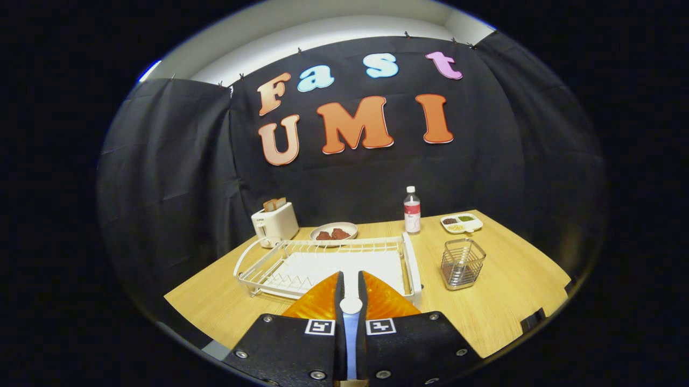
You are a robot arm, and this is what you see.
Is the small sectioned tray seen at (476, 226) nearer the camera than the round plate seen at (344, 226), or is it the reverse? The small sectioned tray is in front.
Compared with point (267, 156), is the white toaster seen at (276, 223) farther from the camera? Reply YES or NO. NO.
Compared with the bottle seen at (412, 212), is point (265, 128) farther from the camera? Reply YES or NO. YES.
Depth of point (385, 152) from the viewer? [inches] Approximately 29.3 in.
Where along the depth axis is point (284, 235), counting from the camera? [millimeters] I'd say 619 mm.
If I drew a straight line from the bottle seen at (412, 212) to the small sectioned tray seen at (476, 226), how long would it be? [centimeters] approx 25.0 cm
